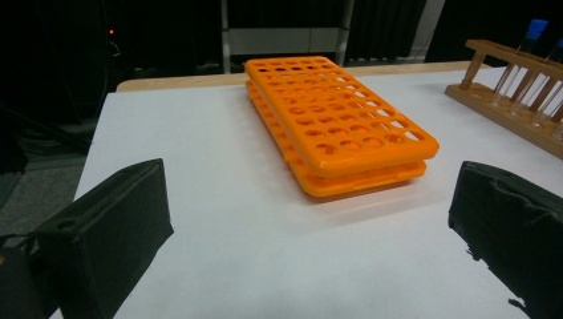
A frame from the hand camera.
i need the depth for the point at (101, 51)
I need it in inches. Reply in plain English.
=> The point at (101, 51) has a depth from the camera of 47.9 inches.
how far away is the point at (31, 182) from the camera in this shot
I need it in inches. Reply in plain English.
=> From the viewpoint of this photo, the point at (31, 182) is 44.3 inches away.
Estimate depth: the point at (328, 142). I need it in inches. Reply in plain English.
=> The range from the camera to the point at (328, 142) is 9.6 inches.
